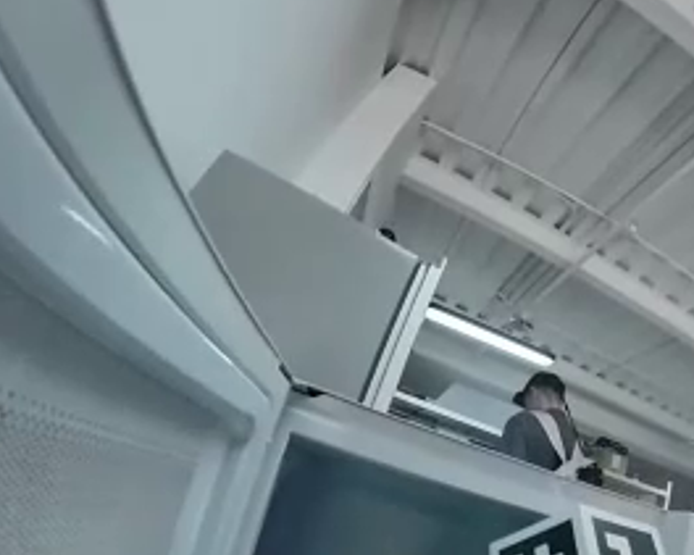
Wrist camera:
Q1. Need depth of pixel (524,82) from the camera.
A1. 6.2 feet or so.

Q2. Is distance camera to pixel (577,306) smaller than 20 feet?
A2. yes

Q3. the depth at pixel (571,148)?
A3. Somewhere near 6.5 feet.

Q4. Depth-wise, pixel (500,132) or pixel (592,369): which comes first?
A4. Pixel (500,132) is in front.

